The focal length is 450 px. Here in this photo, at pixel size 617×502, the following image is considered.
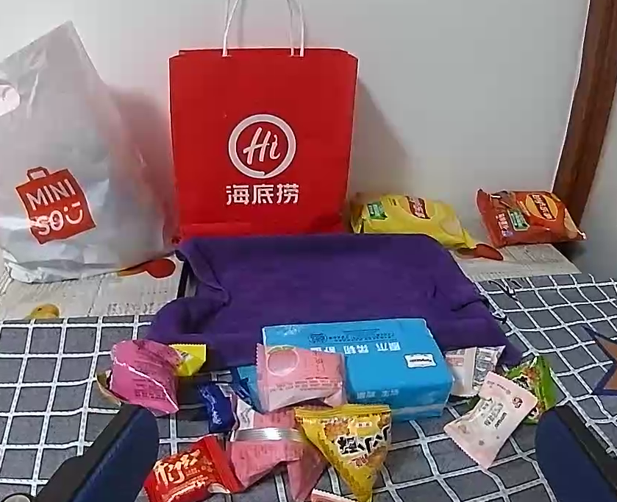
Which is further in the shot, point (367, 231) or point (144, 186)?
point (367, 231)

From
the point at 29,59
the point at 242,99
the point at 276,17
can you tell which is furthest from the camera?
the point at 276,17

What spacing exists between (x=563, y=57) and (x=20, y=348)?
3.017 ft

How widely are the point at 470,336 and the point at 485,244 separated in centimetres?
28.9

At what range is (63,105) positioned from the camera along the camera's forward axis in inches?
16.93

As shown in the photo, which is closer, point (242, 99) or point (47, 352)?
point (47, 352)

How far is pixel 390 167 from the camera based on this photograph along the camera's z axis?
2.363 ft

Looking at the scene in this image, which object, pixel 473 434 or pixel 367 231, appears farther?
pixel 367 231

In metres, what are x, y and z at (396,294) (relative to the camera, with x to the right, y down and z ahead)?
(0.106, 0.053, 0.543)

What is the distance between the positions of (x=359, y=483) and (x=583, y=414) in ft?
0.783

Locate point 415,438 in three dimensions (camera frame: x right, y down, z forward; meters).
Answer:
(0.091, 0.160, 0.357)

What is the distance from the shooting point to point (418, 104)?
67.4cm

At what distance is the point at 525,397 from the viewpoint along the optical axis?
350 mm

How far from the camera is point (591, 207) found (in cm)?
73.8

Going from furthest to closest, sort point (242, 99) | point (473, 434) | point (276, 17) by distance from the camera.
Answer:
point (276, 17) > point (242, 99) > point (473, 434)

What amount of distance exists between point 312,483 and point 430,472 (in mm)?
100

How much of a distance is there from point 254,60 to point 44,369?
413 millimetres

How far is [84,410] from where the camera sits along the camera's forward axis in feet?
1.190

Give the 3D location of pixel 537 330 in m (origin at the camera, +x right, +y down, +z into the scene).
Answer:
(0.275, 0.094, 0.489)

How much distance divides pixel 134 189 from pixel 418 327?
1.251 ft

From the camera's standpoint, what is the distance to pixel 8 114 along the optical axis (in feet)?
1.315

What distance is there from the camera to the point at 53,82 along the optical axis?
1.340 ft

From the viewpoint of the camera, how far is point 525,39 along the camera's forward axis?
2.091ft
